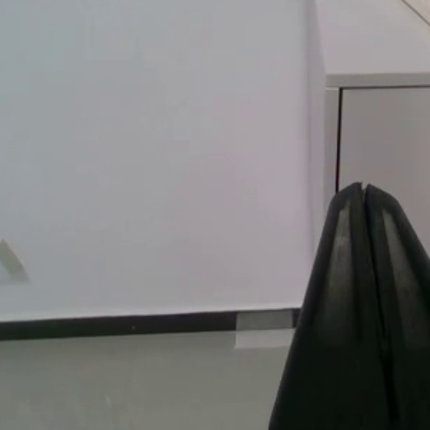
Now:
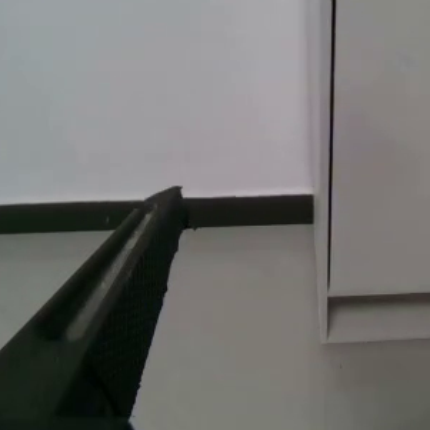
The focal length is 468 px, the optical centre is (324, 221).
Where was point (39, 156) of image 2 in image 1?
[77, 286]
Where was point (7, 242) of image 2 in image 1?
[46, 345]
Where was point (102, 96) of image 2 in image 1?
[133, 247]
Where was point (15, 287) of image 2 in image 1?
[56, 392]
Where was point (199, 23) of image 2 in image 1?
[218, 201]
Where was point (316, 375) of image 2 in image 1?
out of view
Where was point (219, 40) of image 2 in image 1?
[235, 211]
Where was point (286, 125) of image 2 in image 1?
[290, 263]
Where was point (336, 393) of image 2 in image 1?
out of view
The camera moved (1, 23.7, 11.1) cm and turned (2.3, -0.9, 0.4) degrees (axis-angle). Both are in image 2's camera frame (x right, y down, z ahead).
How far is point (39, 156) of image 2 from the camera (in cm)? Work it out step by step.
Same point in image 1: (77, 286)
Lens distortion: small
With the camera's turn undone = (77, 286) rotated by (-2.3, 0.9, -0.4) degrees = (85, 306)
Parallax in y = 306 - 156 = 150 px
Pixels from centre = 306 - 221 = 85 px
Depth = (focal length * move down - pixels from centre * move ahead) / parallax = (468 * 23.7 - 85 * 11.1) / 150 = (11091.6 - 943.5) / 150 = 10148.1 / 150 = 67.7 cm
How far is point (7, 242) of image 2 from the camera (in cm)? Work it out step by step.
Same point in image 1: (46, 345)
Lens distortion: small
With the camera's turn undone = (46, 345) rotated by (-2.3, 0.9, -0.4) degrees = (54, 366)
Parallax in y = 366 - 242 = 124 px
Pixels from centre = 366 - 221 = 145 px
Depth = (focal length * move down - pixels from centre * move ahead) / parallax = (468 * 23.7 - 145 * 11.1) / 124 = (11091.6 - 1609.5) / 124 = 9482.1 / 124 = 76.5 cm
